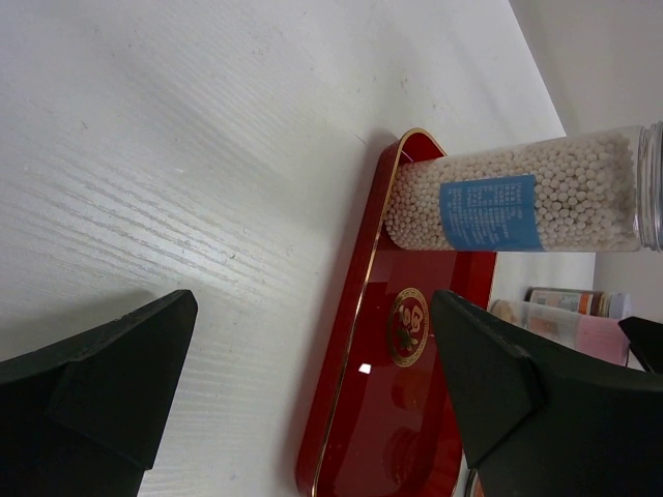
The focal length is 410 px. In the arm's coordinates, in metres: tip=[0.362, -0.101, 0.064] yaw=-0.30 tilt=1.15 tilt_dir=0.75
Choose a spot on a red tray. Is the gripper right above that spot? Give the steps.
Red tray: at (380, 435)
Spot straight below the gripper: (232, 294)
Offset right in the picture ≈ 0.116 m
Offset up in the picture ≈ -0.099 m
Picture right, in the arm's axes = (cos(yaw), sin(yaw)) = (cos(-0.30), sin(-0.30)) = (0.955, -0.296)
Picture up, in the arm's axes = (-sin(yaw), cos(yaw)) = (0.296, 0.955)
Move = offset right × picture right + offset up × picture up = 0.116 × (0.955, -0.296) + (-0.099) × (0.296, 0.955) = (0.081, -0.129) m
Target = tip + move = (0.362, -0.101) + (0.081, -0.129) = (0.443, -0.230) m
Length of the move = √(0.081² + (-0.129)²) = 0.152 m
Lined up (within 0.02 m)? 0.152 ≥ 0.02, so no
